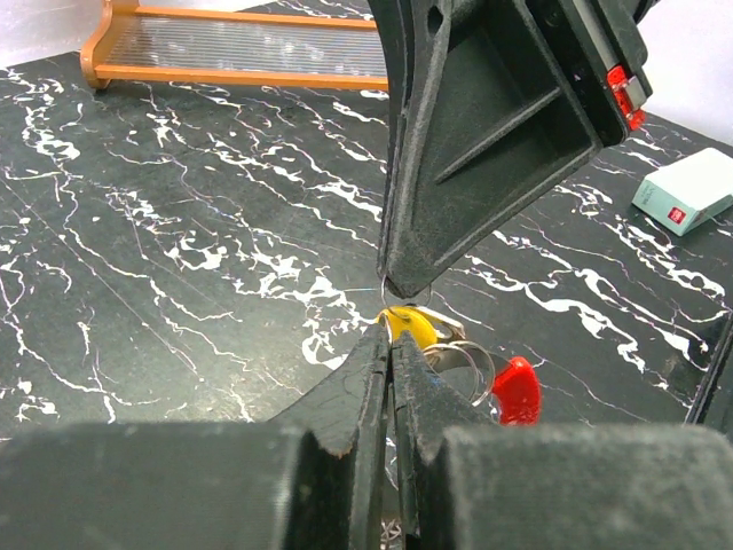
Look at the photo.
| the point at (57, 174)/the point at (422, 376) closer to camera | the point at (422, 376) |
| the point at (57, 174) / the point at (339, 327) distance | 28.1 centimetres |
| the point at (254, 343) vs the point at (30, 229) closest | the point at (254, 343) |
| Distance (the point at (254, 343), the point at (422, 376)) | 23.3 centimetres |
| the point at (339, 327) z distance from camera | 33.1 centimetres |
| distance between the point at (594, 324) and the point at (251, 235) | 26.5 centimetres |
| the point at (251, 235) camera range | 38.7 centimetres |
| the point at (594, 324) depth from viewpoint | 34.6 centimetres |
